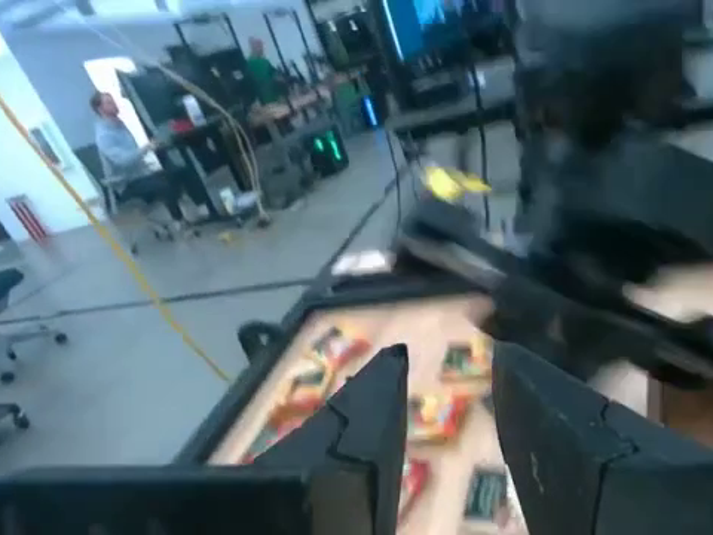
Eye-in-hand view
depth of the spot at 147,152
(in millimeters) 4530 mm
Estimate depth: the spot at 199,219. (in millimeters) 4935 mm
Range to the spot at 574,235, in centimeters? 20.8 cm
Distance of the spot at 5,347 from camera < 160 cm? no
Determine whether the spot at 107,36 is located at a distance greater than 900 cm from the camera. no
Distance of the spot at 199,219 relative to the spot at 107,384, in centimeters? 253.6 cm
